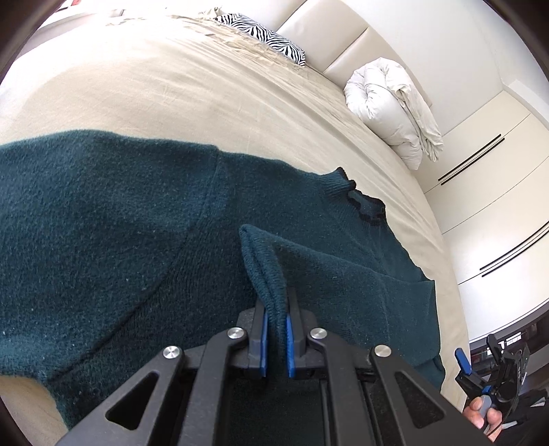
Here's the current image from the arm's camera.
<question>Between the point at 353,236 and the point at 253,323, which is at greater depth?</question>
<answer>the point at 353,236</answer>
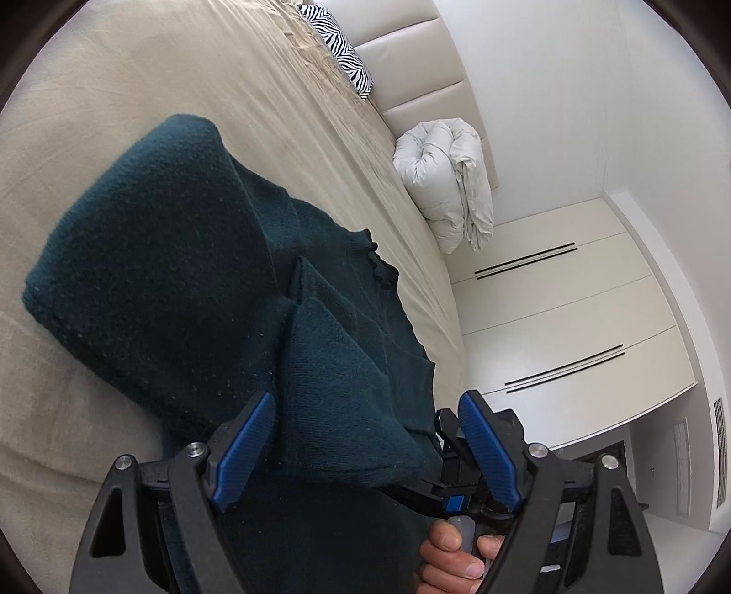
<question>Between the rolled white duvet at 448,183 and the point at 533,145, which is at greater depth?</question>
<answer>the point at 533,145</answer>
